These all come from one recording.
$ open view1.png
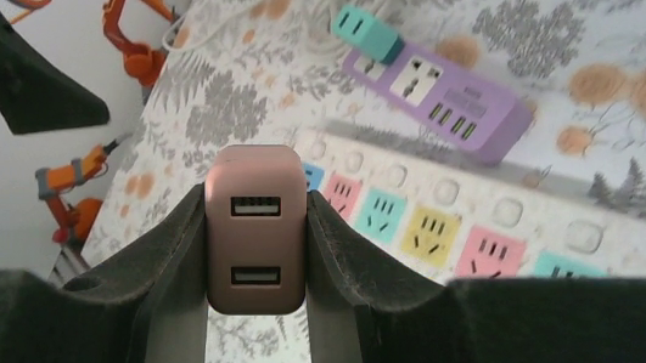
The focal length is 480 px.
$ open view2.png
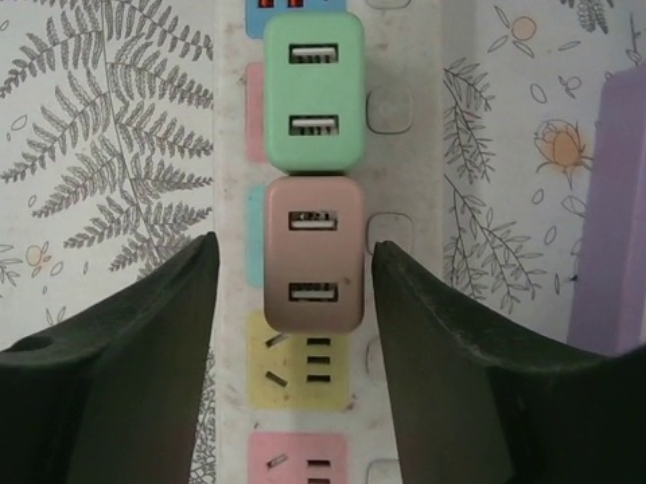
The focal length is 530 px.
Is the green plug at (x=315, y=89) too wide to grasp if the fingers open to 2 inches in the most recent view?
Nope.
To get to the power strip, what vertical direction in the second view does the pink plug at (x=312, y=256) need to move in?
Up.
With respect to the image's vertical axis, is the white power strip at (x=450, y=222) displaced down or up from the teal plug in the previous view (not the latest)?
Down.
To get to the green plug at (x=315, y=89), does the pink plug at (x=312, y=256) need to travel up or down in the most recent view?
Up.
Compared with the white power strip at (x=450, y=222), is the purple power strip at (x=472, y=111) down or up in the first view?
Up.
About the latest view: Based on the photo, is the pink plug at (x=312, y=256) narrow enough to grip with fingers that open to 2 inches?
Yep.
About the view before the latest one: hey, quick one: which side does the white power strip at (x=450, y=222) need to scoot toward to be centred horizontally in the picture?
Left.
